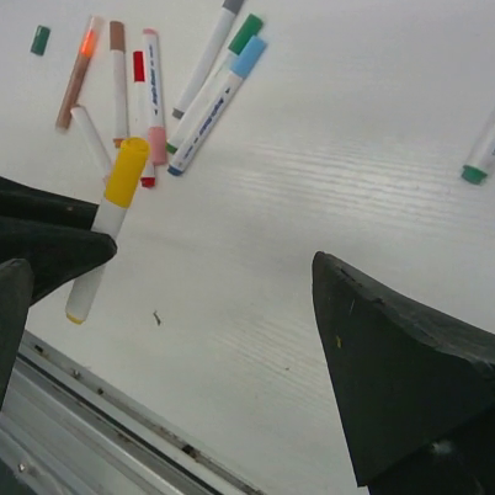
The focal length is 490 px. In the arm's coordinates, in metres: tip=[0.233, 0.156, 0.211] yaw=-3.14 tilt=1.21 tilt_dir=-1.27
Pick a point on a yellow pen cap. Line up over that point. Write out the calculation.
Yellow pen cap: at (133, 150)
Spot straight below the gripper: (370, 289)
Gap right in the image ~ -0.037 m
Gap up in the image ~ 0.051 m
Image right, in the arm's axes = (cos(yaw), sin(yaw)) = (cos(-3.14), sin(-3.14)) = (-1.000, -0.002)
Image up, in the arm's axes = (-sin(yaw), cos(yaw)) = (0.002, -1.000)
Move = gap right * image right + gap up * image up = -0.037 * (-1.000, -0.002) + 0.051 * (0.002, -1.000) = (0.037, -0.051) m
Target = tip + move = (0.233, 0.156) + (0.037, -0.051) = (0.270, 0.105) m
Distance to move = sqrt(0.037**2 + (-0.051)**2) = 0.063 m
Already lined up (within 0.02 m)? 0.063 >= 0.02, so no
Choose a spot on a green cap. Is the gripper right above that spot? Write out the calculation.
Green cap: at (251, 26)
Spot straight below the gripper: (370, 289)
Gap right in the image ~ -0.062 m
Gap up in the image ~ 0.193 m
Image right, in the arm's axes = (cos(yaw), sin(yaw)) = (cos(-3.14), sin(-3.14)) = (-1.000, -0.002)
Image up, in the arm's axes = (-sin(yaw), cos(yaw)) = (0.002, -1.000)
Move = gap right * image right + gap up * image up = -0.062 * (-1.000, -0.002) + 0.193 * (0.002, -1.000) = (0.062, -0.193) m
Target = tip + move = (0.233, 0.156) + (0.062, -0.193) = (0.295, -0.037) m
Distance to move = sqrt(0.062**2 + (-0.193)**2) = 0.203 m
Lined up (within 0.02 m)? 0.203 >= 0.02, so no
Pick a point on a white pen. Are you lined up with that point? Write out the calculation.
White pen: at (243, 64)
Spot straight below the gripper: (370, 289)
Gap right in the image ~ -0.071 m
Gap up in the image ~ 0.166 m
Image right, in the arm's axes = (cos(yaw), sin(yaw)) = (cos(-3.14), sin(-3.14)) = (-1.000, -0.002)
Image up, in the arm's axes = (-sin(yaw), cos(yaw)) = (0.002, -1.000)
Move = gap right * image right + gap up * image up = -0.071 * (-1.000, -0.002) + 0.166 * (0.002, -1.000) = (0.071, -0.166) m
Target = tip + move = (0.233, 0.156) + (0.071, -0.166) = (0.304, -0.010) m
Distance to move = sqrt(0.071**2 + (-0.166)**2) = 0.181 m
Lined up (within 0.02 m)? 0.181 >= 0.02, so no
